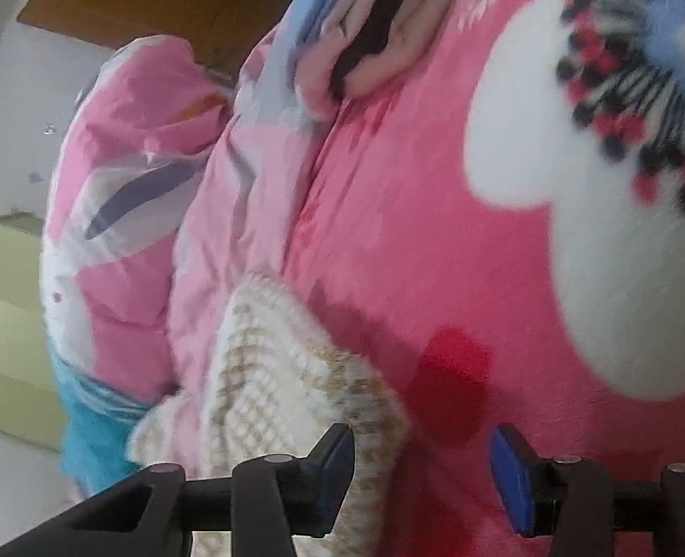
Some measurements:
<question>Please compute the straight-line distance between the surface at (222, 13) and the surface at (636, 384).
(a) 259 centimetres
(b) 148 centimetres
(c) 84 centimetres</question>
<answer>(a)</answer>
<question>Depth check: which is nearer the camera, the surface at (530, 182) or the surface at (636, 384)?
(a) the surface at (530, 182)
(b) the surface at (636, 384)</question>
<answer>(b)</answer>
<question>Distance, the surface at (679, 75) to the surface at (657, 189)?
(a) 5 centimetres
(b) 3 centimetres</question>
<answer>(a)</answer>
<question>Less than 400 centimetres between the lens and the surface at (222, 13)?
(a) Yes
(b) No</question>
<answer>(a)</answer>
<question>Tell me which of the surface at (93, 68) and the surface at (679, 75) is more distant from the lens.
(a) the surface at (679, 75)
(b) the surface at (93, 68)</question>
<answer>(b)</answer>
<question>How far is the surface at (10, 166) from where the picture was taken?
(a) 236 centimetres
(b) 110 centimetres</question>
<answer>(a)</answer>
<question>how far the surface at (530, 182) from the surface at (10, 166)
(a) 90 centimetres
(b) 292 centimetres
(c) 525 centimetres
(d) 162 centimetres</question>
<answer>(b)</answer>
